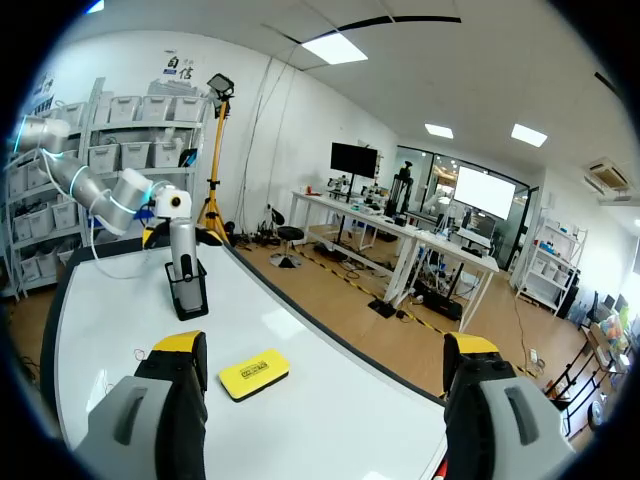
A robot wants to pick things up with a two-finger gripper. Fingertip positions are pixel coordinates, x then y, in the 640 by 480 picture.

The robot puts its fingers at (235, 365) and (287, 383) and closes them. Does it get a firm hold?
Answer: Yes

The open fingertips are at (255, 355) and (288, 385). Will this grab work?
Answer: Yes

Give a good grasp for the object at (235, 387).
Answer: [[244, 359], [279, 392]]

